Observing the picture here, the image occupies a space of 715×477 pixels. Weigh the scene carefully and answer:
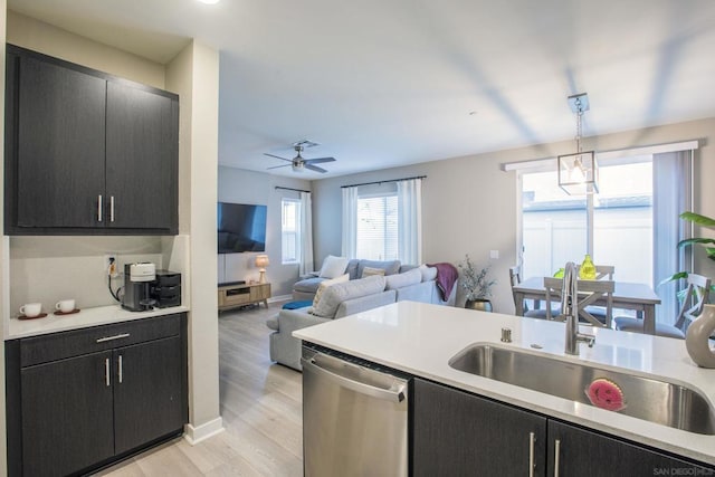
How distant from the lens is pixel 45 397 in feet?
5.69

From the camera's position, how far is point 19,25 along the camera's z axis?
1.97 m

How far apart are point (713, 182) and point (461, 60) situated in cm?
338

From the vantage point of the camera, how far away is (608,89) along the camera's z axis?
2.90 meters

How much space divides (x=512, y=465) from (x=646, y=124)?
14.8ft

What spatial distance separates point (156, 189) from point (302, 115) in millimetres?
1824

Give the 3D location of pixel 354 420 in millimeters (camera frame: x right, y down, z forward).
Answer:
(-12, 757, 1372)

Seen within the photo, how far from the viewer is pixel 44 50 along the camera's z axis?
2041 millimetres

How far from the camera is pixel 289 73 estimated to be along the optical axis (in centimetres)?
266

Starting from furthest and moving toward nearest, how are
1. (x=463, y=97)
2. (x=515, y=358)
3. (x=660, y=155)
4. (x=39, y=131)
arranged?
(x=660, y=155)
(x=463, y=97)
(x=39, y=131)
(x=515, y=358)

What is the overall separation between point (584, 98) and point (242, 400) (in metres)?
4.04

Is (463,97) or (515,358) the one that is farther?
(463,97)

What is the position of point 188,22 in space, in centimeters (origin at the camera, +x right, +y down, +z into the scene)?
(-104, -132, 202)

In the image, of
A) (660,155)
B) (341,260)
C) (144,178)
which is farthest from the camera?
(341,260)

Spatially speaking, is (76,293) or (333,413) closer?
(333,413)

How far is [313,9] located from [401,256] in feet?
15.4

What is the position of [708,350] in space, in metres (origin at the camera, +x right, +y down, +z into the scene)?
(1.26, 0.40, 1.19)

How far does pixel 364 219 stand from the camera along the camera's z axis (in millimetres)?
6766

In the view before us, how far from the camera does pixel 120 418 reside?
6.47ft

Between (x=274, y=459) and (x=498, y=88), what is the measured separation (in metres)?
3.35

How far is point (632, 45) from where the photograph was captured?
7.27 feet

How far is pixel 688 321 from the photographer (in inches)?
124

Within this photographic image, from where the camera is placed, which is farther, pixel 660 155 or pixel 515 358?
pixel 660 155
